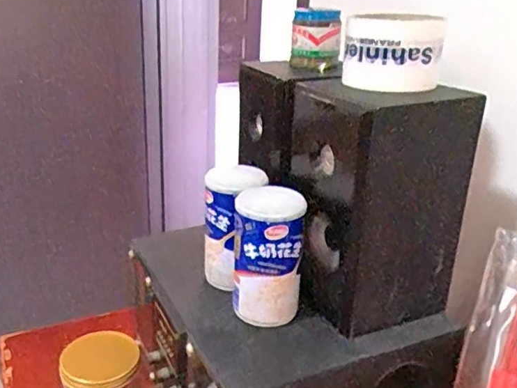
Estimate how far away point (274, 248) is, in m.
0.498
